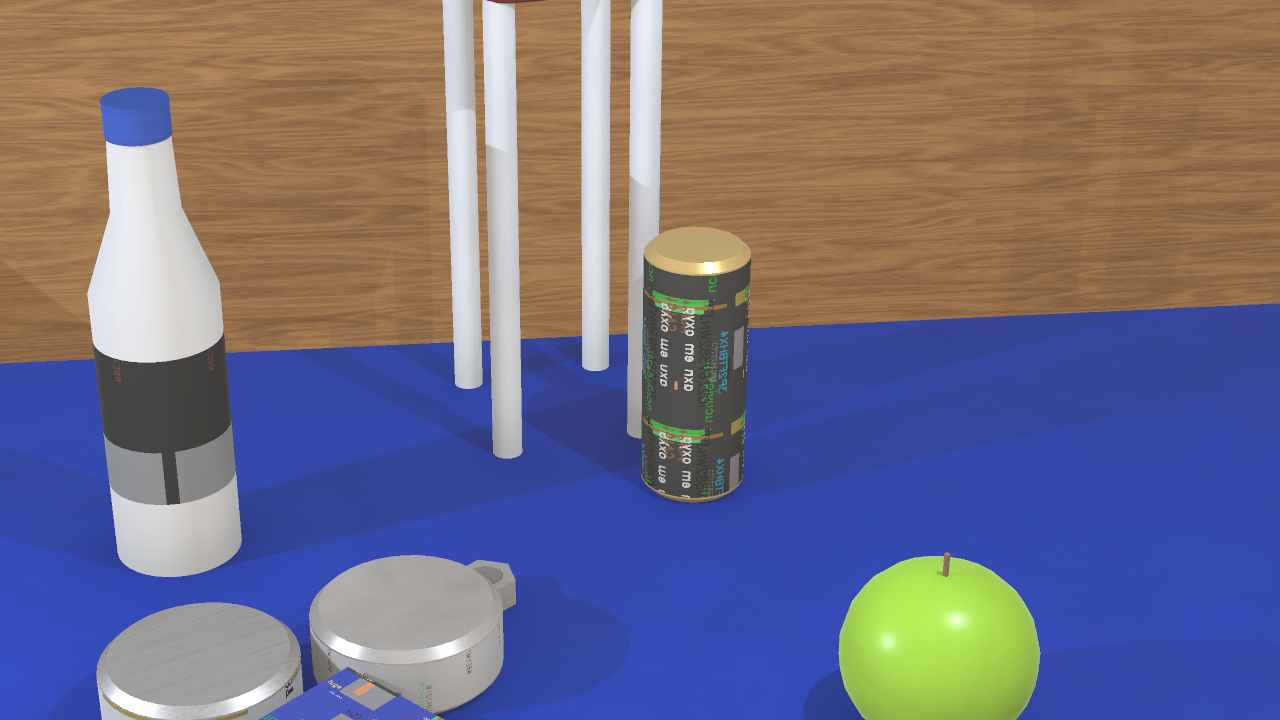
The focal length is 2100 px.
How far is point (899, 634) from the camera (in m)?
0.855
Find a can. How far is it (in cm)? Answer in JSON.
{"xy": [411, 629], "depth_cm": 90.8}
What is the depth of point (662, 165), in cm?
139.0
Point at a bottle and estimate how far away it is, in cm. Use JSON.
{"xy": [160, 357], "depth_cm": 95.7}
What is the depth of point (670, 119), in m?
1.377
